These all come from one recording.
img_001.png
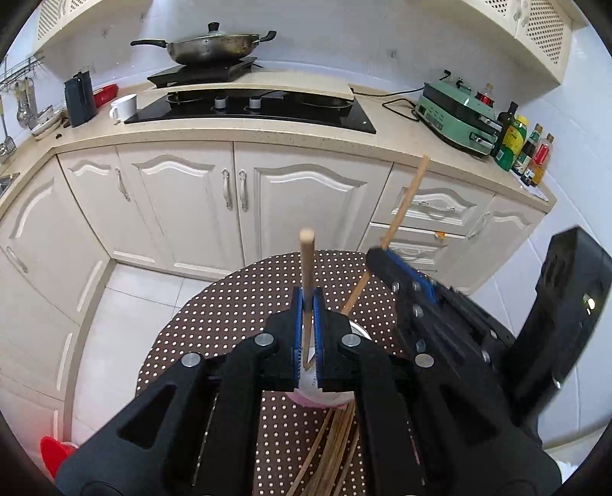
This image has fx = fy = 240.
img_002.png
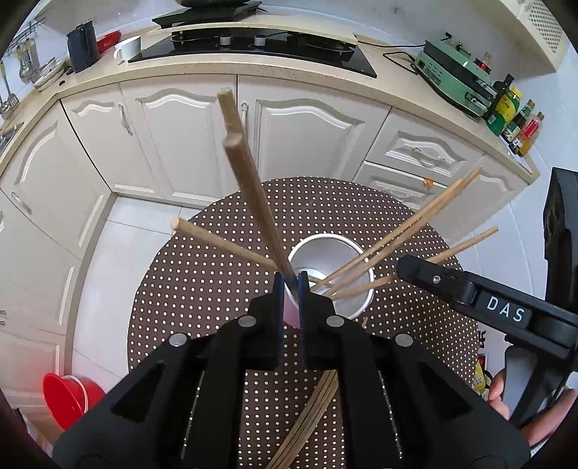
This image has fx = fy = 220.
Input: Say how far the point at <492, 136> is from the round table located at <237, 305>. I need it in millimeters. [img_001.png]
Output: 857
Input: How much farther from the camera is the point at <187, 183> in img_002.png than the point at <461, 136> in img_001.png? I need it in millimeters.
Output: 276
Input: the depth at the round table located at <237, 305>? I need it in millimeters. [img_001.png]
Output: 304
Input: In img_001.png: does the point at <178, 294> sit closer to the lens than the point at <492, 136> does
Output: no
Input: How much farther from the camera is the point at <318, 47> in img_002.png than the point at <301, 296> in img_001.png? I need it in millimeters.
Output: 397
